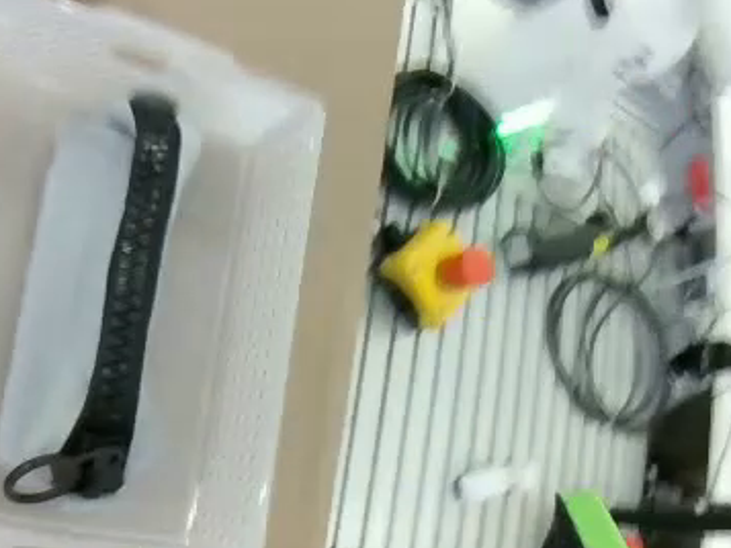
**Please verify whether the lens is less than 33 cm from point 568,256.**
No

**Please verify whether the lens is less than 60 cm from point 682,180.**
No

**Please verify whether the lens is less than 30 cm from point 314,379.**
No

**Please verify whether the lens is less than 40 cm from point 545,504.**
No

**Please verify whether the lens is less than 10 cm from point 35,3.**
No

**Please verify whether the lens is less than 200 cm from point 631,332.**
Yes

